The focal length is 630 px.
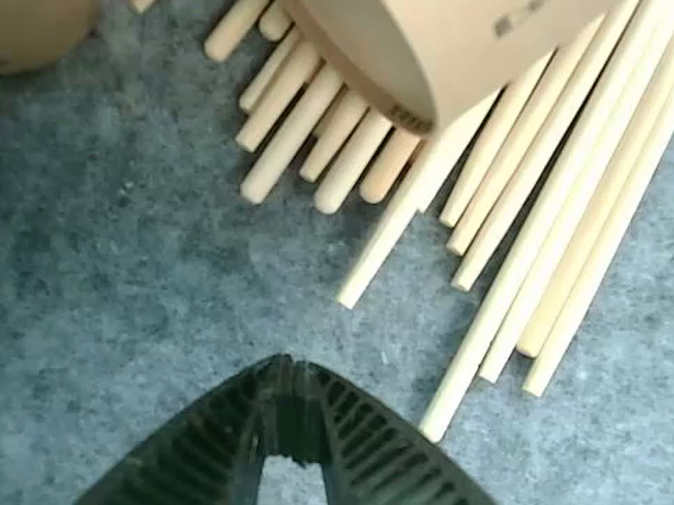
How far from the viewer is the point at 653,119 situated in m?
0.15

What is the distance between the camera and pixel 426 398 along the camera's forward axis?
13.7 cm

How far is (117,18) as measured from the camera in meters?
0.13

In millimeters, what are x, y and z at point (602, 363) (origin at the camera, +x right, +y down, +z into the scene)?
(61, 25, 144)

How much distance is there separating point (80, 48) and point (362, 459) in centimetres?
10.0

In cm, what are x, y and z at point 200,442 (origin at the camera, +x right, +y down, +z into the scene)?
(-2.2, 3.1, 10.2)

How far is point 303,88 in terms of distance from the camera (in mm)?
137

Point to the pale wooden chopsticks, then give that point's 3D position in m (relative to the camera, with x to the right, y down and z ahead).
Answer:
(546, 249), at (0.048, -0.001, 0.144)

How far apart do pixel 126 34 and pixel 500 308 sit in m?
0.10

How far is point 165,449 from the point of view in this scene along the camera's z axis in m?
0.10

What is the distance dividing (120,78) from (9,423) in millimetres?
73

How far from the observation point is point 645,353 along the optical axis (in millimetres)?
146

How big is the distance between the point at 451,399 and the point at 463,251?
0.03 metres

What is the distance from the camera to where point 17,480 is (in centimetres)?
12.3

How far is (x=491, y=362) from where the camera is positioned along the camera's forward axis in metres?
0.14
